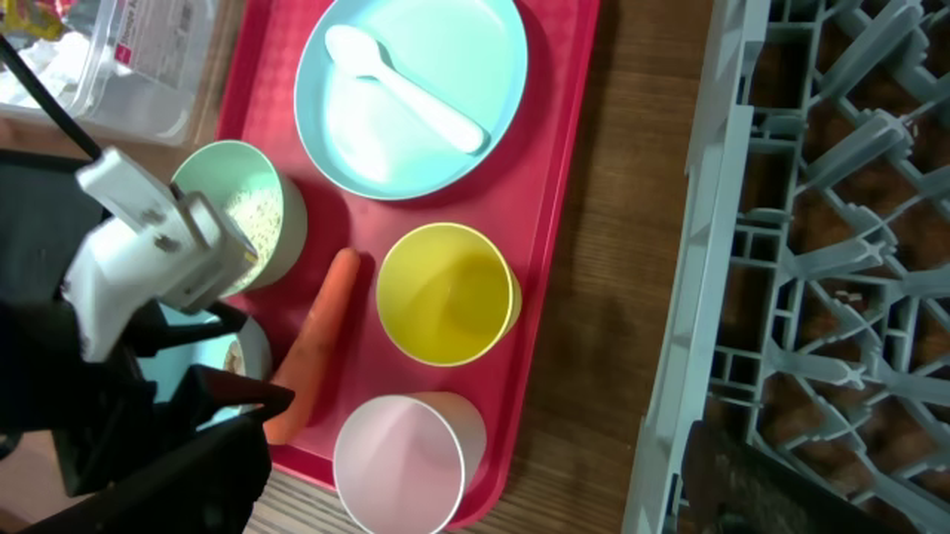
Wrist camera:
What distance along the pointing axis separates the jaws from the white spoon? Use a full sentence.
Looking down the gripper's axis, the fingertips are behind the white spoon by 0.305 metres.

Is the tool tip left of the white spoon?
nope

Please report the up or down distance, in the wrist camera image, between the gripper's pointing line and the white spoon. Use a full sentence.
In the gripper's frame, the white spoon's up/down displacement from the approach line is 0.037 metres up.

